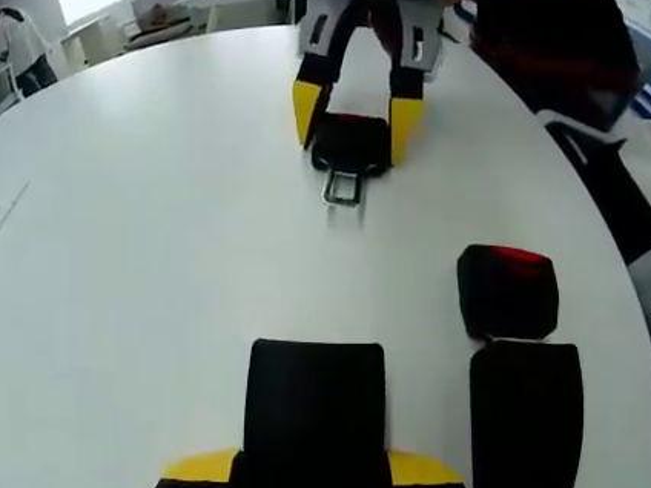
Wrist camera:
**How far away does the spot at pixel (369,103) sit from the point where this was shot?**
Looks like 298 mm.

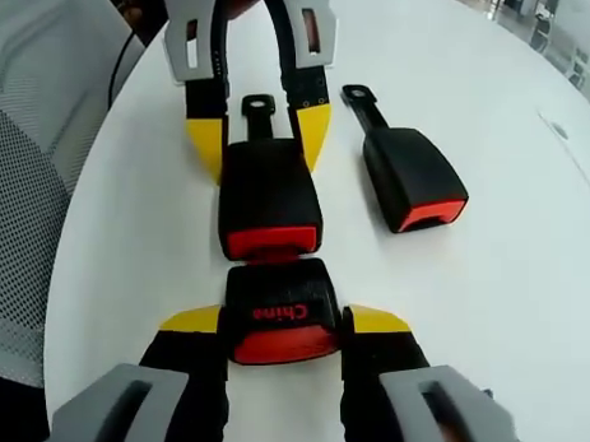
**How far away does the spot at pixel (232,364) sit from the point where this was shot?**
Looks like 123 mm.

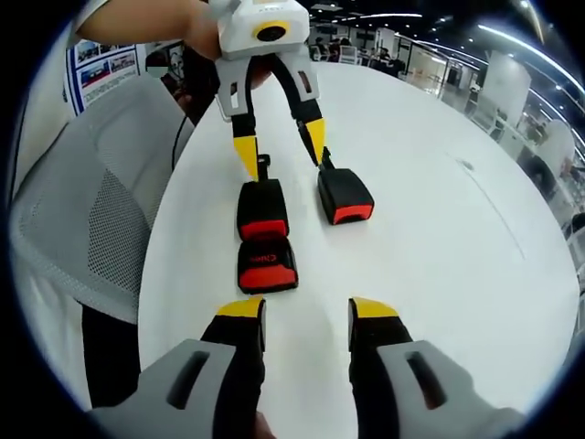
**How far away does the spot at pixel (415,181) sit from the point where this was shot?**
Looks like 276 mm.

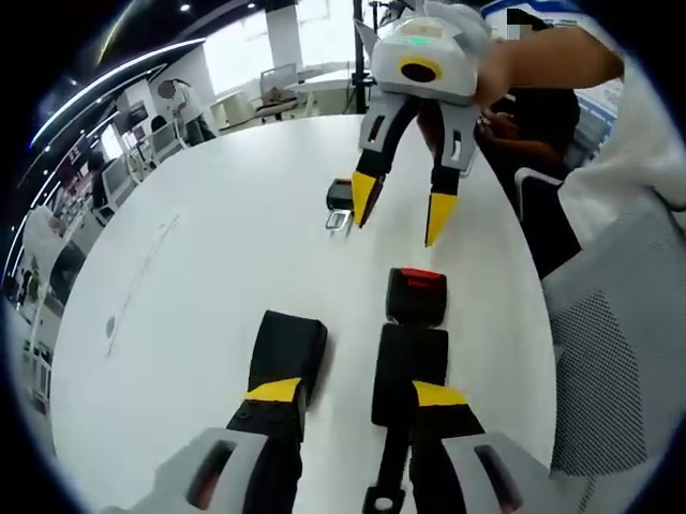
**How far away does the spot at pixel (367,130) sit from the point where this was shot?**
Looks like 175 mm.

